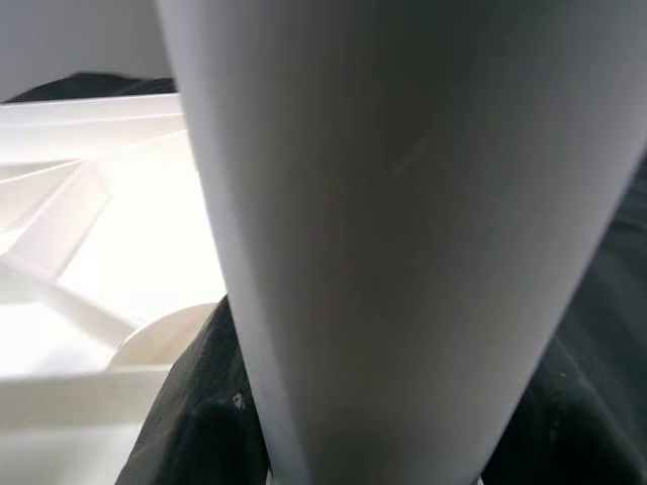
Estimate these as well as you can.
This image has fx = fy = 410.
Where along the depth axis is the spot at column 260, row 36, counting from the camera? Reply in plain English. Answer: The depth at the spot at column 260, row 36 is 1.7 inches.
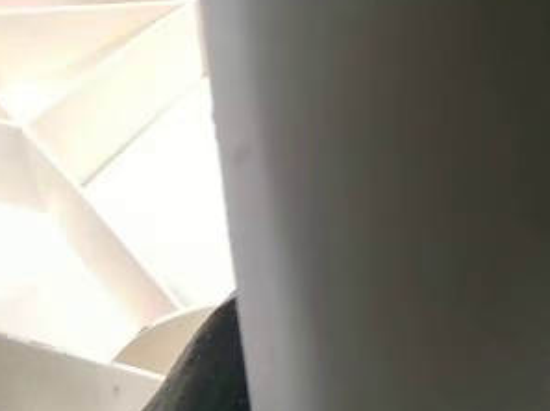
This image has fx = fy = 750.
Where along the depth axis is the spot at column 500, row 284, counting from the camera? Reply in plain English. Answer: The depth at the spot at column 500, row 284 is 1.9 inches.
